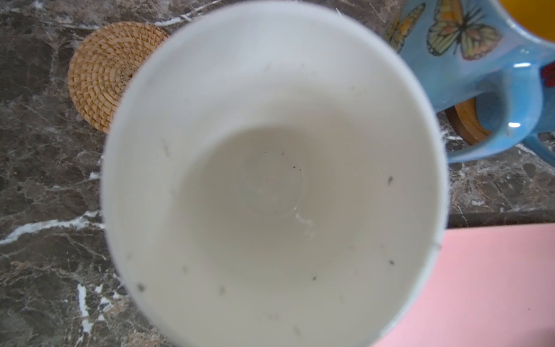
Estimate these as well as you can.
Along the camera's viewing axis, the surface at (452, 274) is 21.2 centimetres out.
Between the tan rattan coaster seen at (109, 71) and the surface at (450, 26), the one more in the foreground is the surface at (450, 26).
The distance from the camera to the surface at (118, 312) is 17.6 centimetres.
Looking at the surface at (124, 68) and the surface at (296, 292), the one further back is the surface at (124, 68).
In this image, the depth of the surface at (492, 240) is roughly 22.1 centimetres.
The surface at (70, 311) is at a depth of 17.1 centimetres.
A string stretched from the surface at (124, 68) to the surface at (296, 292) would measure 23.3 centimetres.
